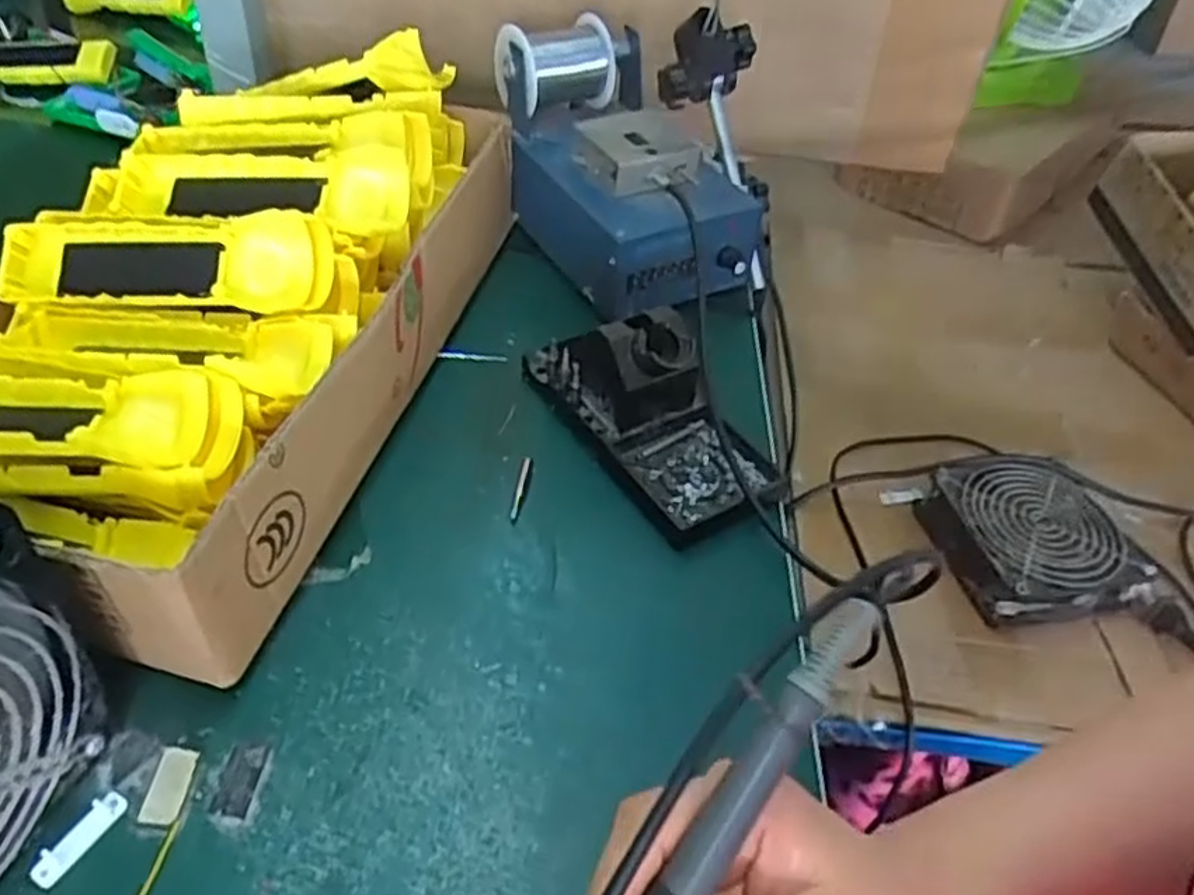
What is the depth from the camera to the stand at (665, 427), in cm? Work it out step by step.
Opposite edges: (593, 328), (713, 531)
True size parallel to the image plane: about 12.9 cm
Size in the image = sqrt((713 - 593)^2 + (531 - 328)^2) = 236 px
Focal length: about 910 px
Distance from the camera = focal length * true size / size in the image = 910 * 12.9 / 236 = 49.7 cm
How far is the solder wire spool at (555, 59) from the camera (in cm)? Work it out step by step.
Opposite edges: (493, 65), (618, 65)
True size parallel to the image plane: about 8.9 cm
Size in the image = 618 - 493 = 125 px
Distance from the camera = focal length * true size / size in the image = 910 * 8.9 / 125 = 64.8 cm
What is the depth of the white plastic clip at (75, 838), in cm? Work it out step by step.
Opposite edges: (32, 882), (121, 794)
True size parallel to the image plane: about 4.7 cm
Size in the image = sqrt((121 - 32)^2 + (882 - 794)^2) = 125 px
Distance from the camera = focal length * true size / size in the image = 910 * 4.7 / 125 = 34.2 cm
